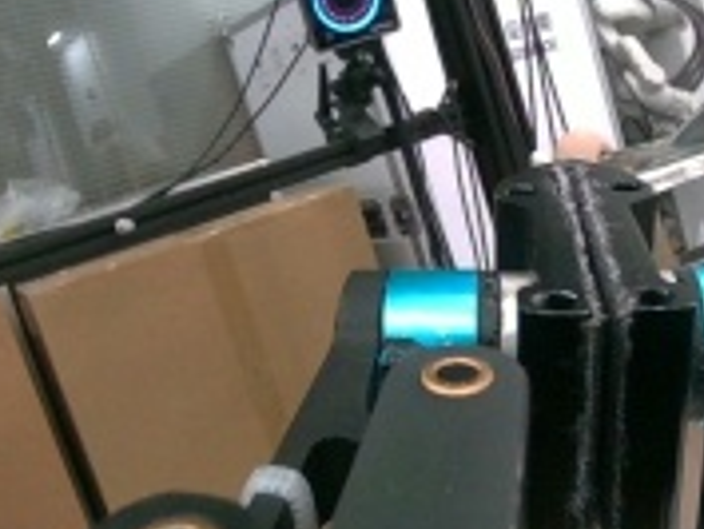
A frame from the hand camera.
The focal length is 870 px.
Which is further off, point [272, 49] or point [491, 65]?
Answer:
point [272, 49]
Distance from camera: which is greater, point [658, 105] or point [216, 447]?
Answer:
point [658, 105]
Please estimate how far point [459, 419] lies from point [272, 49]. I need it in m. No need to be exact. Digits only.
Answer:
2.7
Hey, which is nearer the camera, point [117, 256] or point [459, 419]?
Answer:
point [459, 419]
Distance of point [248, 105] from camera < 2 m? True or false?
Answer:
false
